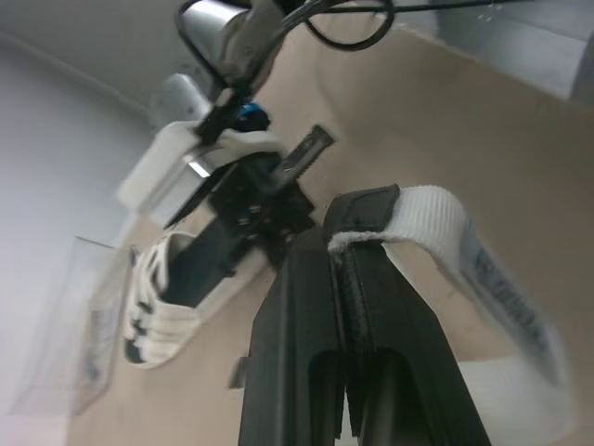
Input: Compute the depth of the spot at pixel x=354, y=310 in camera coordinates. I need it in centimetres. Roughly is fine.
Output: Maybe 6 cm.
Input: If I'm looking through this camera, how far away is the spot at pixel x=243, y=158, in centimetres? Roughly is fine.
Output: The camera is 22 cm from the spot at pixel x=243, y=158.
Input: hey which is further back, the spot at pixel x=198, y=327 or the spot at pixel x=392, y=156
Output: It would be the spot at pixel x=198, y=327.
Input: Along the camera's optical axis, how much farther is the spot at pixel x=187, y=357 than the spot at pixel x=352, y=288, in centimetres? Roughly is fine.
Output: 34 cm, approximately.
